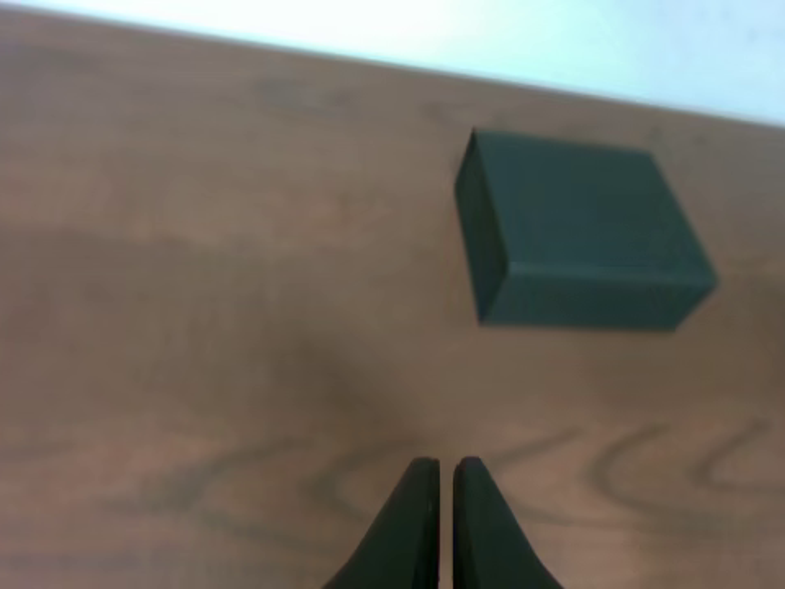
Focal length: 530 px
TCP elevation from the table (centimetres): 27.5
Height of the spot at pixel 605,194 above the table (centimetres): 8.2
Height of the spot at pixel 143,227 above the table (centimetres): 0.0
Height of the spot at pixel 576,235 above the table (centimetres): 8.2
